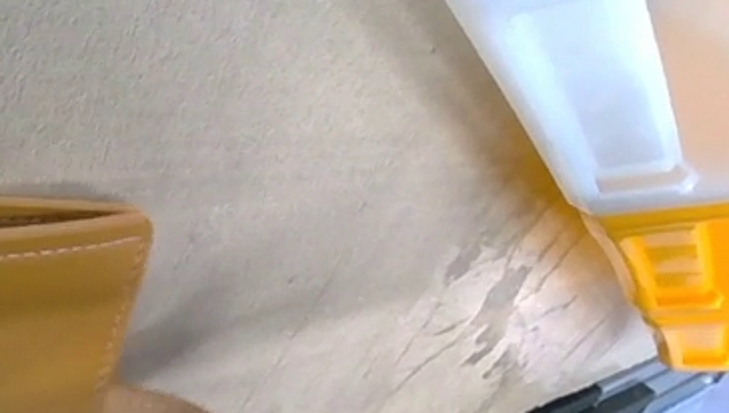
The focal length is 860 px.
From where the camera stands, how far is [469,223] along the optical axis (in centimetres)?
27.1

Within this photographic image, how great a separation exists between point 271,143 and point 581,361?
0.31 m

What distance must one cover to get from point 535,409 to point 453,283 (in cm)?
18.8

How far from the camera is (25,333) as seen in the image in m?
0.14

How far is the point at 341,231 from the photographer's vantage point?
221 mm

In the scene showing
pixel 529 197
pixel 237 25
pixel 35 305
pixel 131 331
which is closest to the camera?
pixel 35 305

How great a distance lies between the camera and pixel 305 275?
0.720ft

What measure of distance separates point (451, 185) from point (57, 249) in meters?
0.14

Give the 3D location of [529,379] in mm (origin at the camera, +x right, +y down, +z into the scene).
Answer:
(74, 80, 408)

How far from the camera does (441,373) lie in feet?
1.07

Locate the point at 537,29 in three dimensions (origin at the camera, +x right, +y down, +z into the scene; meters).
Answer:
(0.029, -0.030, 0.161)

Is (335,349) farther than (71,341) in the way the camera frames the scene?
Yes

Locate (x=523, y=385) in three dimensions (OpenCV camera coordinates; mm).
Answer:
(71, 82, 404)

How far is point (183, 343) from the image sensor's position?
0.20 meters

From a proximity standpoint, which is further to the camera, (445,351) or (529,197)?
(445,351)

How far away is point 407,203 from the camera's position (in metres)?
0.24

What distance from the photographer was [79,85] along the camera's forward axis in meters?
0.14

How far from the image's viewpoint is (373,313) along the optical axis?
0.847 feet

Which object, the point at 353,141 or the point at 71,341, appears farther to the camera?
the point at 353,141

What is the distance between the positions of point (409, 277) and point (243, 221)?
3.40 inches

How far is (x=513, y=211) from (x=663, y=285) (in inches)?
2.64

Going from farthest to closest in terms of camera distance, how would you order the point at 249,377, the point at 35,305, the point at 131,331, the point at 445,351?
the point at 445,351 → the point at 249,377 → the point at 131,331 → the point at 35,305

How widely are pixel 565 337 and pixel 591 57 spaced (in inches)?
10.10
